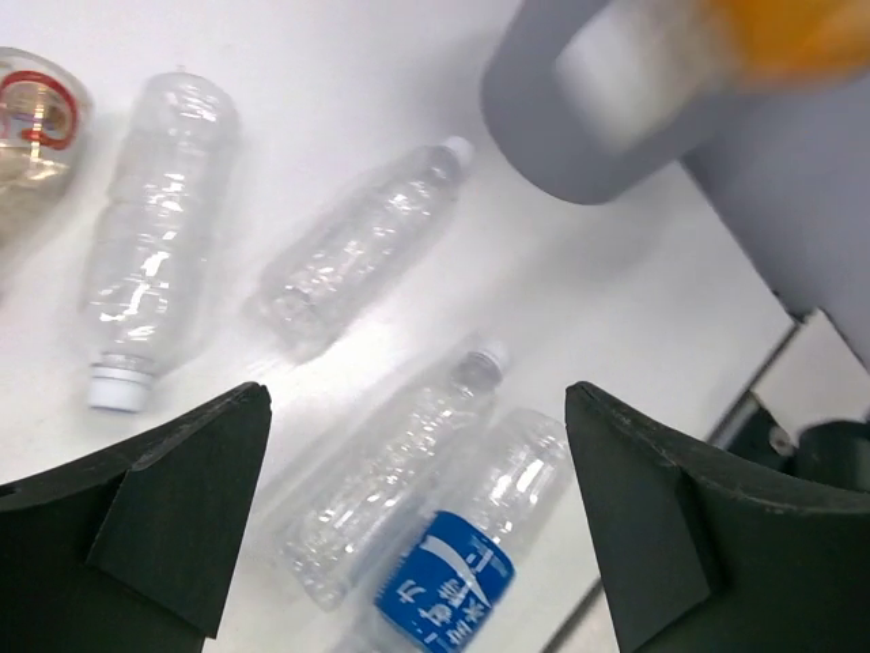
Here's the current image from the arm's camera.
With y growing downward, would a filter keeping objects whose y is greater than the y of the bottle @ [143, 289] keep the blue label @ [445, 588]?
yes
To shift the view from the bottle @ [143, 289] toward the blue label @ [445, 588], should the camera pan right or left?
right
Is the horizontal gap from the bottle @ [143, 289] to the left edge bigger than half the image width?
no
